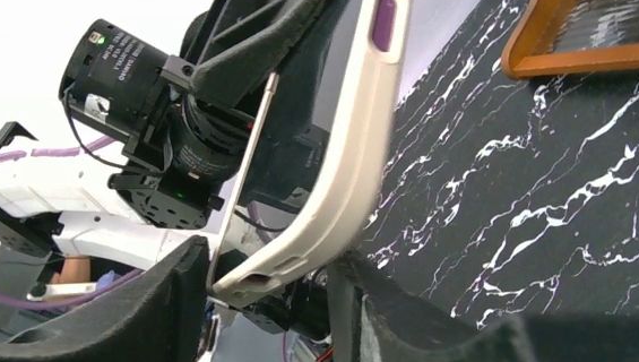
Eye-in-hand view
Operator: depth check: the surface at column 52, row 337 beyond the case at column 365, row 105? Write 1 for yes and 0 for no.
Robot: 0
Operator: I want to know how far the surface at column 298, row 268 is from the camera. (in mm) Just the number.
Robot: 104
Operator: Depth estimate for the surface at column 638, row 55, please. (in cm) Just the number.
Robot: 37.7
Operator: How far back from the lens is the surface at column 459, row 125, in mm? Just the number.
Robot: 575
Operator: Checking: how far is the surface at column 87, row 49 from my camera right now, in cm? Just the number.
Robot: 27.0
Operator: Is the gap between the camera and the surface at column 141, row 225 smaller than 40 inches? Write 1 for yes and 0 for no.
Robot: 1
